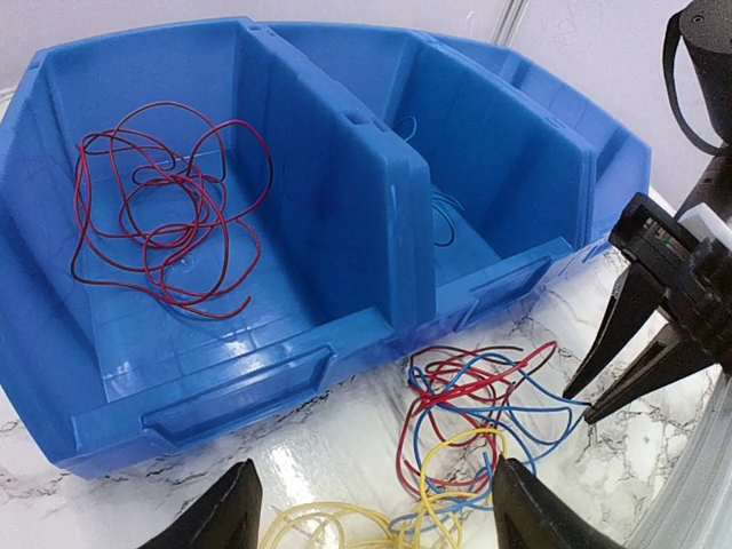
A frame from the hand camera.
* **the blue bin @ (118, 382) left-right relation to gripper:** left
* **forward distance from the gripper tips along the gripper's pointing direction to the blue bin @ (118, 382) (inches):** 2.4
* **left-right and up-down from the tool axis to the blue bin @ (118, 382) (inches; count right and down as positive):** (-5.0, 1.0)
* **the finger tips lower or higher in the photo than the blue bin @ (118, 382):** lower
